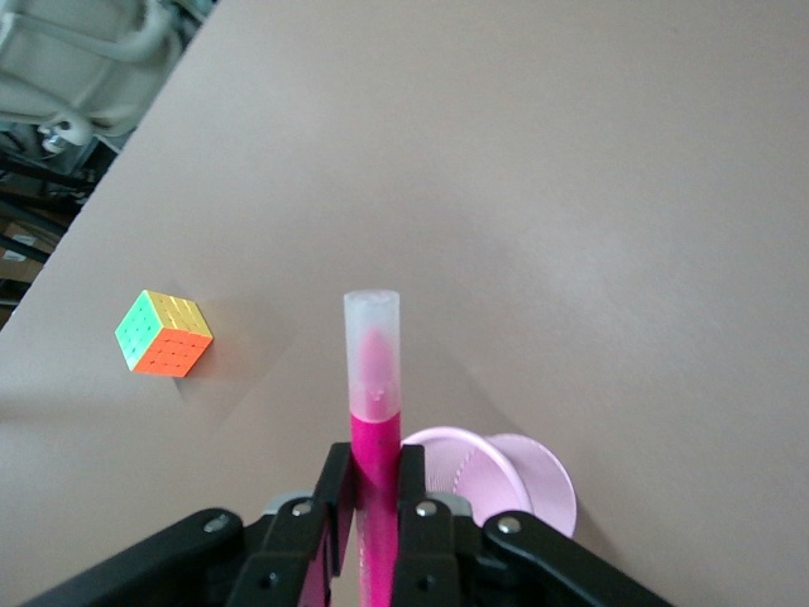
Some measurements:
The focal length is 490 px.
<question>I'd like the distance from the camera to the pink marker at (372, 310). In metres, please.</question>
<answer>Estimated at 0.133 metres.</answer>
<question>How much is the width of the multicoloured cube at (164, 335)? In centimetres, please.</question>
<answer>Just about 8.0 centimetres.</answer>
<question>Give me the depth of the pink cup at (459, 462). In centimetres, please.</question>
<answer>The pink cup at (459, 462) sits about 32.6 centimetres away.</answer>
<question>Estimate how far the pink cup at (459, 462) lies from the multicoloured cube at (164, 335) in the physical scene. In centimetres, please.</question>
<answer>31.2 centimetres or so.</answer>
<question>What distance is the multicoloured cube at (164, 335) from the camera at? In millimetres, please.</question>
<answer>Close to 468 millimetres.</answer>
